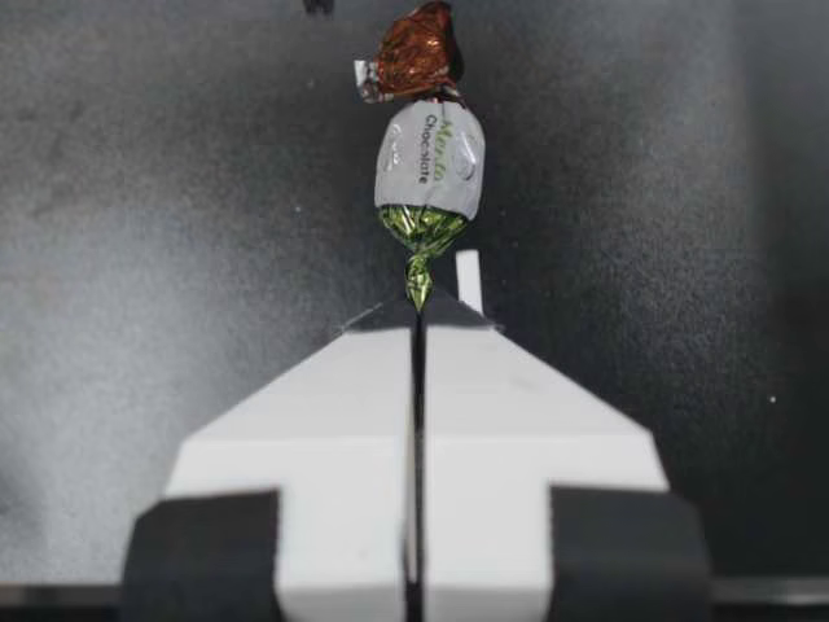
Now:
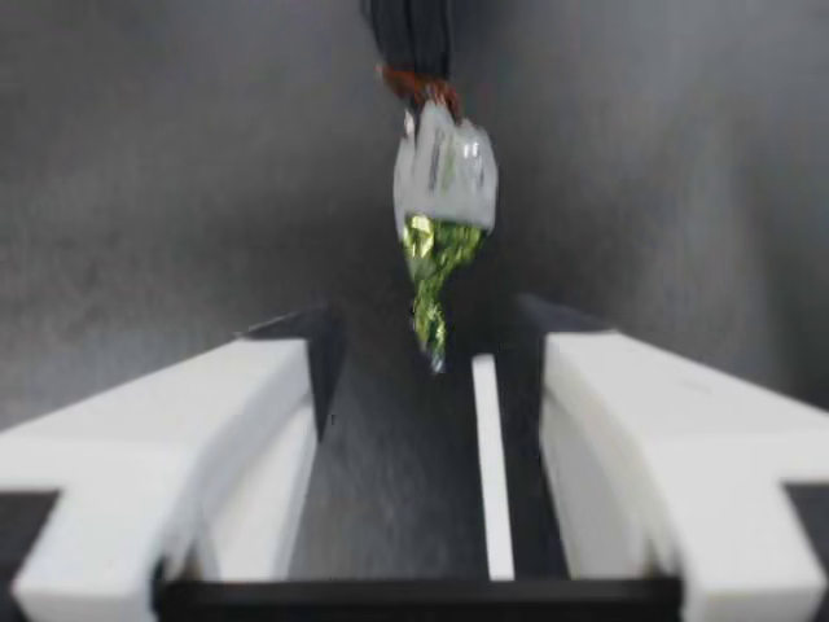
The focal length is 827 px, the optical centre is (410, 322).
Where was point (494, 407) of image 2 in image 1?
[478, 304]
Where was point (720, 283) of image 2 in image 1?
[714, 178]
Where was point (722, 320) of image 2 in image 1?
[713, 218]
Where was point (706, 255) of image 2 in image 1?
[702, 147]
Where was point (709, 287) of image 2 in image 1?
[702, 181]
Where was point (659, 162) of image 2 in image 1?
[661, 40]
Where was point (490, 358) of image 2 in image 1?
[476, 252]
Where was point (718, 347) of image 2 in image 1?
[706, 247]
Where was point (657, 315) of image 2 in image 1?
[648, 211]
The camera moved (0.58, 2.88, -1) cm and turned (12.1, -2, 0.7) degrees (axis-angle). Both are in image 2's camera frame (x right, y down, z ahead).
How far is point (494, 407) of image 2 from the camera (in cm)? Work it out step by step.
In image 1: (478, 304)
Lens distortion: small
Without the rotation = (478, 304) rotated by (-12.1, 2, -0.7) degrees = (510, 480)
Disparity in y = 480 - 407 = 73 px
Pixels from centre = 480 - 322 = 158 px
Depth = (focal length × move down - pixels from centre × move ahead) / disparity = (827 × 2.88 - 158 × (-1)) / 73 = (2381.76 - (-158)) / 73 = 2539.76 / 73 = 34.8 cm
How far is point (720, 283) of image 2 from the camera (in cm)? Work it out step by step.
In image 1: (714, 178)
Lens distortion: small
Without the rotation = (714, 178) rotated by (-12.1, 2, -0.7) degrees = (742, 350)
Disparity in y = 350 - 283 = 67 px
Pixels from centre = 350 - 322 = 28 px
Depth = (focal length × move down - pixels from centre × move ahead) / disparity = (827 × 2.88 - 28 × (-1)) / 67 = (2381.76 - (-28)) / 67 = 2409.76 / 67 = 36.0 cm
